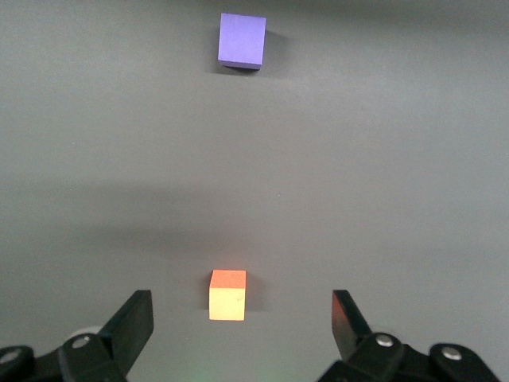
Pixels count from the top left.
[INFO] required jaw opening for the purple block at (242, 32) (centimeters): 6
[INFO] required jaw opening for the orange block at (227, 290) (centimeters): 6
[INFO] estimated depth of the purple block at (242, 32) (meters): 0.42
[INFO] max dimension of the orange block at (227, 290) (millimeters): 85
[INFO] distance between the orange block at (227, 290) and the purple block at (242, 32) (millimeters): 398
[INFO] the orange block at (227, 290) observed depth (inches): 20
